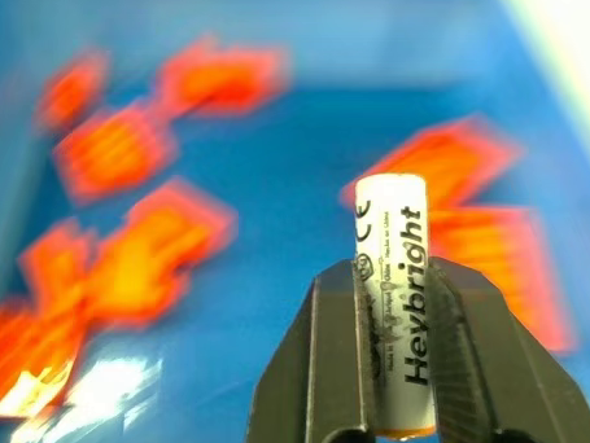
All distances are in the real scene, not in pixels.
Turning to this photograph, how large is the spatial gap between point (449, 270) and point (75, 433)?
0.433 ft

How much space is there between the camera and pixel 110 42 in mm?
245

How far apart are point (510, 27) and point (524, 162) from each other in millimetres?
63

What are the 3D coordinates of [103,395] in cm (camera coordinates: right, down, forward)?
(-6.1, 5.6, 16.4)

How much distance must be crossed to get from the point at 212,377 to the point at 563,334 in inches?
4.90

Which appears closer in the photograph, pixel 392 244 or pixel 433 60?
pixel 392 244

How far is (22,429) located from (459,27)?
9.87 inches

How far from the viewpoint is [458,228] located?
0.670ft

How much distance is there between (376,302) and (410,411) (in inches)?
0.75

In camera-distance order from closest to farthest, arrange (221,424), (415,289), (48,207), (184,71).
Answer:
(415,289) < (221,424) < (48,207) < (184,71)

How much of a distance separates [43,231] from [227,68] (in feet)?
0.38

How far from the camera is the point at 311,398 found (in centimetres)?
6.0

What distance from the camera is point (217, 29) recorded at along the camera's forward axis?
9.67 inches

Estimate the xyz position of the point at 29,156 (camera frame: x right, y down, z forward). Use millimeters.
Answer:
(-108, -27, 212)

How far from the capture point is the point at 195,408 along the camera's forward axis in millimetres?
165

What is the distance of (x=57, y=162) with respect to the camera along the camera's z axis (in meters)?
0.21

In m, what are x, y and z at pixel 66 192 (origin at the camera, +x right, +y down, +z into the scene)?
(-0.090, -0.011, 0.205)

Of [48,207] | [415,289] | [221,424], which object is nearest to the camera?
[415,289]

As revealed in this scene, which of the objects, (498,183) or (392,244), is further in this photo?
(498,183)

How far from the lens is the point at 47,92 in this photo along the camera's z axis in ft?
0.77

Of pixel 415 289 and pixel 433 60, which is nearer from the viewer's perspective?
pixel 415 289

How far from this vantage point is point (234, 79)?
0.25 m

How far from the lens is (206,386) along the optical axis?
0.554 ft
